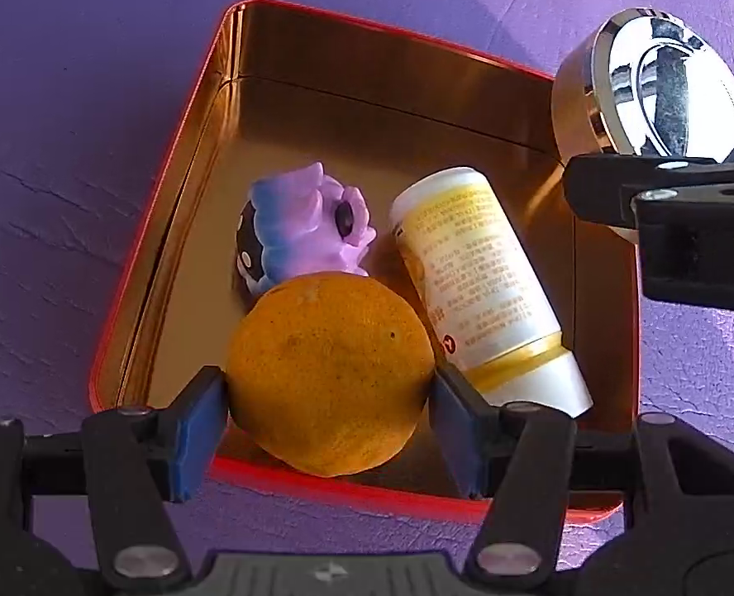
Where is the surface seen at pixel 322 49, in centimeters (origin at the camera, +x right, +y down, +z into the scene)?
(-1.9, -11.0, 25.8)

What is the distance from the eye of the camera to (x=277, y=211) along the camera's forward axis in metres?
0.214

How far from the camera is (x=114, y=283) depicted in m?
0.243

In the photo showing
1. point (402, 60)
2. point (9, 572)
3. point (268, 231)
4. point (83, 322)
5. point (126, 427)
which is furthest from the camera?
point (402, 60)

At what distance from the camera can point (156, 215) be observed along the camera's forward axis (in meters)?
0.200

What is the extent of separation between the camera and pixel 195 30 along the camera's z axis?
0.983 ft

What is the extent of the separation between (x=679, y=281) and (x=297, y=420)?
0.271 ft

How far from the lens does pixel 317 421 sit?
0.434 feet

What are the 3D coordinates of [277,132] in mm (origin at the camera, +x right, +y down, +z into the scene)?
(-43, -79, 286)

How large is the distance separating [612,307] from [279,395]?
0.523 feet

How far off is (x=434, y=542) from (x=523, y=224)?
0.157m

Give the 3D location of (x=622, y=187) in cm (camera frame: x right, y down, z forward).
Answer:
(6.3, -2.6, 14.0)

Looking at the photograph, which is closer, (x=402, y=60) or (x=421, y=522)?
(x=421, y=522)

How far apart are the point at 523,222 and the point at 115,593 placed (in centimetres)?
27.2

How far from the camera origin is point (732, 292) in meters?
0.092

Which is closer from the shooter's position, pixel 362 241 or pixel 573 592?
pixel 573 592

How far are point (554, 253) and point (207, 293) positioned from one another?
0.533 ft

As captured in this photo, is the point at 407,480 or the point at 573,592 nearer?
the point at 573,592

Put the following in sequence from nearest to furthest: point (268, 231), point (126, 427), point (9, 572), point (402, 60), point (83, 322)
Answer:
point (9, 572) → point (126, 427) → point (268, 231) → point (83, 322) → point (402, 60)

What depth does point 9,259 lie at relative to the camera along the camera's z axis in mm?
235

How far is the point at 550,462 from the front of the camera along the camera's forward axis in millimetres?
86

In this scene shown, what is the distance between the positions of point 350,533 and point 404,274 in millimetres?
112

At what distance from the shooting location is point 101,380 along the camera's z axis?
173mm
